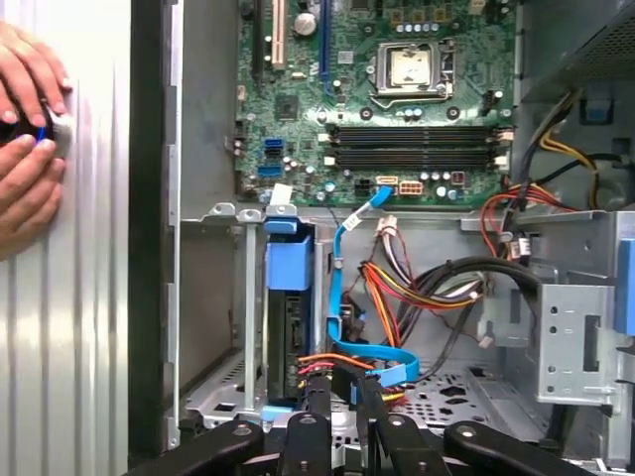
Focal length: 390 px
What distance separates the spot at 355,88 from the camera (m)?
Answer: About 0.358 metres
Estimate the camera's range to the spot at 615,417. Report lengths in m.
Answer: About 0.197 metres
From this vantage point, how far off is the spot at 404,434 (m)?
Answer: About 0.106 metres
From the camera, how far is the spot at 201,198 (m)?
Answer: About 0.312 metres
Which sits in front relative to the camera, the spot at 205,341 or the spot at 112,460?
Answer: The spot at 205,341
